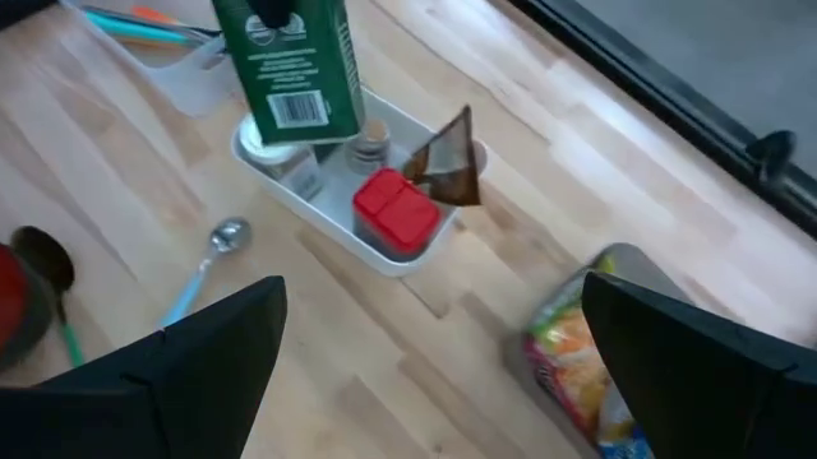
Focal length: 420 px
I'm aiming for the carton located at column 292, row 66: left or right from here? left
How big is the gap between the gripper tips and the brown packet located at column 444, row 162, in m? 0.266
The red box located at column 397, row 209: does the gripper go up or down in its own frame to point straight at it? down
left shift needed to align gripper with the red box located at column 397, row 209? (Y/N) Y
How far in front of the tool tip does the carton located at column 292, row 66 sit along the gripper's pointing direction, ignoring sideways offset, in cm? 12.0
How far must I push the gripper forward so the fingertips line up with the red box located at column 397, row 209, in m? 0.216
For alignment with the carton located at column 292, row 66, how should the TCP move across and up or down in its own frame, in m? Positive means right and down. (-0.066, -0.058)
